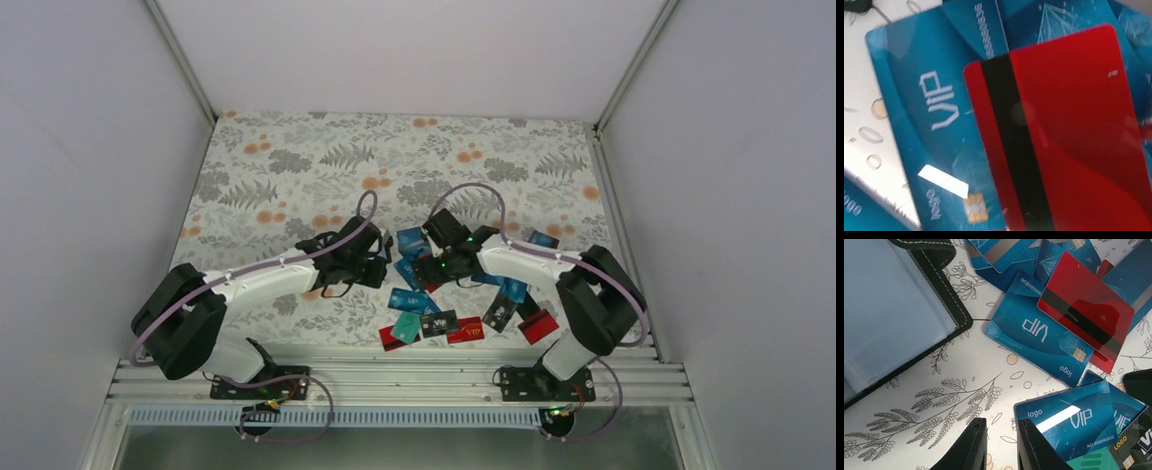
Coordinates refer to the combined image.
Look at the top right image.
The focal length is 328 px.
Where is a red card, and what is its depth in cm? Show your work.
Pixel: (1062, 146)
Edges: (993, 178), (1141, 141)
Size in the image = sqrt((1141 - 993)**2 + (178 - 141)**2) = 153 px
Actual size ~ 5.5 cm
Depth = focal length * actual size / size in the image = 328 * 5.5 / 153 = 11.8 cm
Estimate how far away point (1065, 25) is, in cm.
11.0
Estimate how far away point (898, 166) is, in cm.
13.4
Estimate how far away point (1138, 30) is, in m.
0.11
